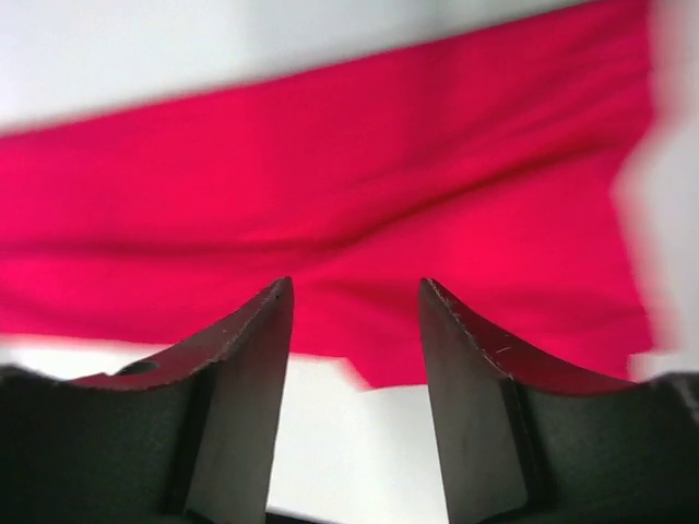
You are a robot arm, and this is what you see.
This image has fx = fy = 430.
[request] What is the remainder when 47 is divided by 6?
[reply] 5
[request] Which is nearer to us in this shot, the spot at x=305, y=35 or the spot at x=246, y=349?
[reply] the spot at x=246, y=349
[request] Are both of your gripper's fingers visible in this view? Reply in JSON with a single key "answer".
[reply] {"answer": "yes"}
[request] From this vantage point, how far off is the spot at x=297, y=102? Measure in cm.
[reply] 28.3 cm
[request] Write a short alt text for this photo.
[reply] Gripper above bright fabric on a white surface
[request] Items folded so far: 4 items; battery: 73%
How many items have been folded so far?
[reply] 4 items
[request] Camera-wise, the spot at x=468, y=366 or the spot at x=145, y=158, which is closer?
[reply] the spot at x=468, y=366
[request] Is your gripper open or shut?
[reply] Open
